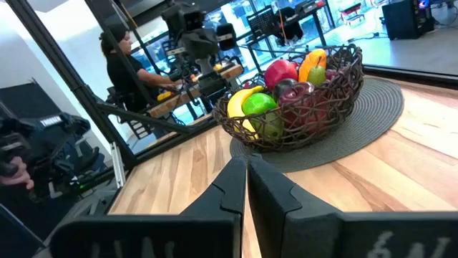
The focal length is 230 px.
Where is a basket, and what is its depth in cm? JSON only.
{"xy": [300, 101], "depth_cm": 36.8}
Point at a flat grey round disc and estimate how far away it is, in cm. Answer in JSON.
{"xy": [386, 107], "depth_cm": 41.8}
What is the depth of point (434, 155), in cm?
28.6
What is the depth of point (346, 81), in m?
0.368
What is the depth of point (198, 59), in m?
0.542
